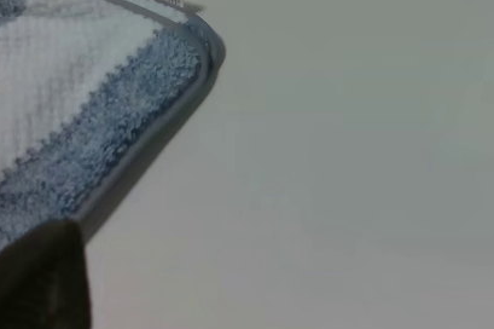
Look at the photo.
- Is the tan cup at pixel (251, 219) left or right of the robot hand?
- Can't see any tan cup.
- Where in the image can you see the towel?
- (53, 87)
